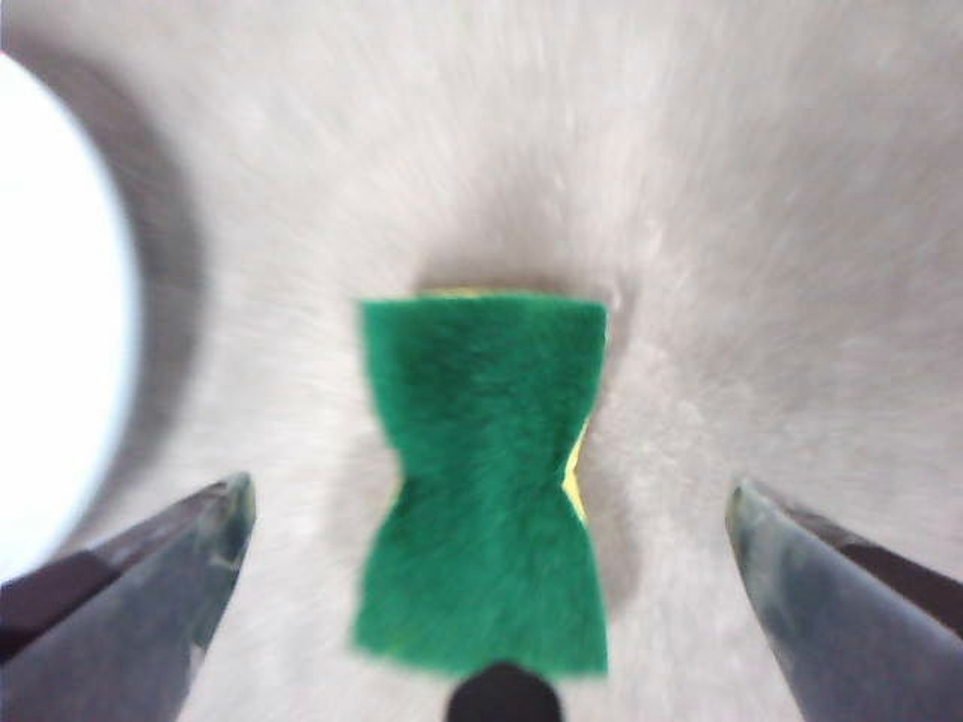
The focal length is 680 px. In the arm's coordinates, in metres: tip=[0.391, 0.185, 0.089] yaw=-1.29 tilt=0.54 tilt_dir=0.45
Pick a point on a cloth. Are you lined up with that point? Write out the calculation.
Cloth: at (483, 483)
Spot straight below the gripper: (506, 486)
Error right in the image ≈ -0.006 m
Error up in the image ≈ 0.001 m
Image right, in the arm's axes = (cos(yaw), sin(yaw)) = (cos(-1.29), sin(-1.29)) = (0.277, -0.961)
Image up, in the arm's axes = (-sin(yaw), cos(yaw)) = (0.961, 0.277)
Move = error right × image right + error up × image up = -0.006 × (0.277, -0.961) + 0.001 × (0.961, 0.277) = (-0.001, 0.006) m
Goal = tip + move = (0.391, 0.185) + (-0.001, 0.006) = (0.390, 0.191) m
Length of the move = √((-0.001)² + 0.006²) = 0.006 m
Lined up (within 0.02 m)? 0.006 < 0.02, so yes
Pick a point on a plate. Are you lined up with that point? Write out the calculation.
Plate: at (51, 315)
Spot straight below the gripper: (506, 486)
Error right in the image ≈ -0.150 m
Error up in the image ≈ 0.051 m
Image right, in the arm's axes = (cos(yaw), sin(yaw)) = (cos(-1.29), sin(-1.29)) = (0.277, -0.961)
Image up, in the arm's axes = (-sin(yaw), cos(yaw)) = (0.961, 0.277)
Move = error right × image right + error up × image up = -0.150 × (0.277, -0.961) + 0.051 × (0.961, 0.277) = (0.007, 0.158) m
Goal = tip + move = (0.391, 0.185) + (0.007, 0.158) = (0.398, 0.343) m
Length of the move = √(0.007² + 0.158²) = 0.158 m
Lined up (within 0.02 m)? 0.158 ≥ 0.02, so no
